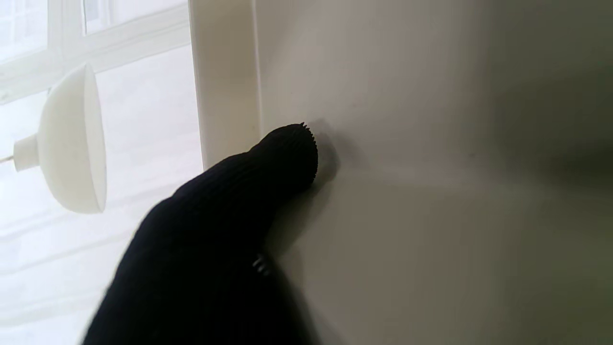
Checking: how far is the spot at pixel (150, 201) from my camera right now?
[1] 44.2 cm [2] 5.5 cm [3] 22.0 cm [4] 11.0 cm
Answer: [3]
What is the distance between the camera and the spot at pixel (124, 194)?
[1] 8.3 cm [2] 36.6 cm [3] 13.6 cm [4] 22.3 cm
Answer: [4]
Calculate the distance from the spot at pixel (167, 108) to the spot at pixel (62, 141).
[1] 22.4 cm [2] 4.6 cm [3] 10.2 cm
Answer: [3]
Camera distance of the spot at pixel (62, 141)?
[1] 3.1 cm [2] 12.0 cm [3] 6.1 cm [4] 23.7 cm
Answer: [4]
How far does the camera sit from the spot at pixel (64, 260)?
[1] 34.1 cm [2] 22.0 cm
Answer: [2]
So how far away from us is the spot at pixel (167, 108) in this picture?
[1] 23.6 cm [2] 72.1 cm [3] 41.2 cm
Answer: [1]
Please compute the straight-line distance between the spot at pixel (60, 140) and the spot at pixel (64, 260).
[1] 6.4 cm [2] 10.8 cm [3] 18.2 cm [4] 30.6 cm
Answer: [2]
